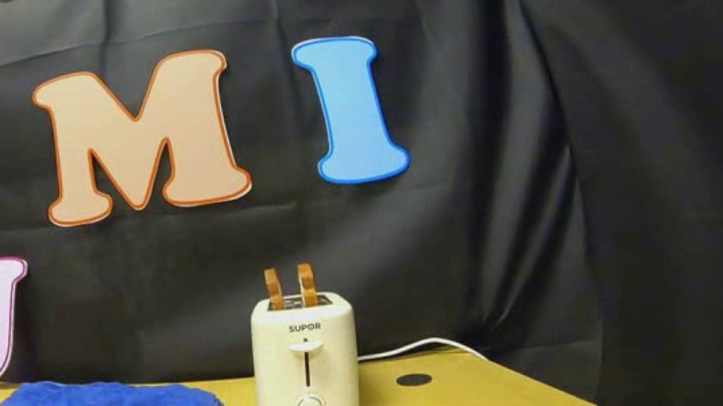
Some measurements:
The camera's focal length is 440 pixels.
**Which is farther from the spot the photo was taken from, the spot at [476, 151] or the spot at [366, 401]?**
spot at [476, 151]

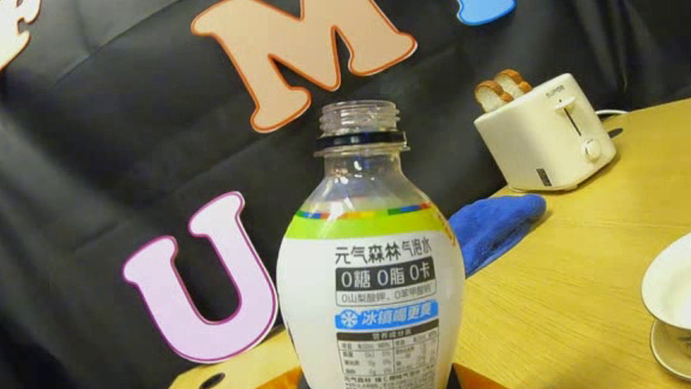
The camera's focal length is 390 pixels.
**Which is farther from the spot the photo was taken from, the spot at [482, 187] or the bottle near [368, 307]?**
spot at [482, 187]

